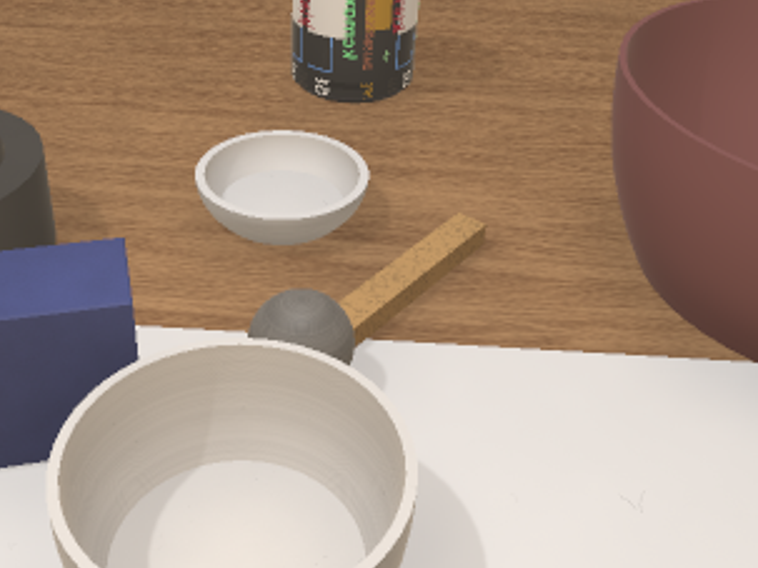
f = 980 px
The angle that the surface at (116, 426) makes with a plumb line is 6 degrees.
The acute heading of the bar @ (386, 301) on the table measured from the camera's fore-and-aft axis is 34 degrees.
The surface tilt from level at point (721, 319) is 66 degrees.
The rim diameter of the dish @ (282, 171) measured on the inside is 0.074 m.
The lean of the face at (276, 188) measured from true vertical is 90 degrees.
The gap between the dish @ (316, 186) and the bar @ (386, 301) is 0.034 m.
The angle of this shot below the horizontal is 37 degrees.
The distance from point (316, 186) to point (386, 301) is 0.103 m.
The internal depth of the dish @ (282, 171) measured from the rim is 0.017 m.
